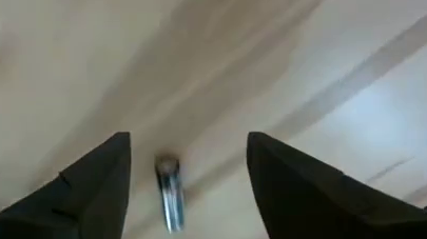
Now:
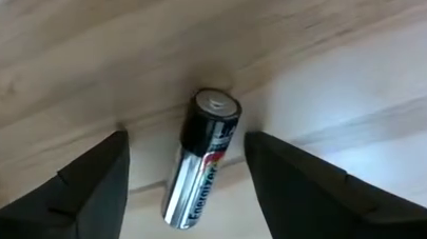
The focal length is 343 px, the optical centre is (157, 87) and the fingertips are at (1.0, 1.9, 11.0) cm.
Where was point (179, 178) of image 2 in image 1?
[165, 207]
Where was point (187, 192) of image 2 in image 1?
[170, 213]
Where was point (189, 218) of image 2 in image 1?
[177, 226]
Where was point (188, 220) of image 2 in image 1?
[177, 228]
